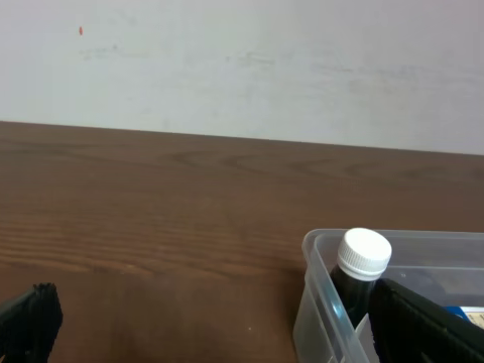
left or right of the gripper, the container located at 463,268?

right

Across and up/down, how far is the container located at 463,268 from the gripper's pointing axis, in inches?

8.4 right and 4.4 down

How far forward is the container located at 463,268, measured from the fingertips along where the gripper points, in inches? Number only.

5.5

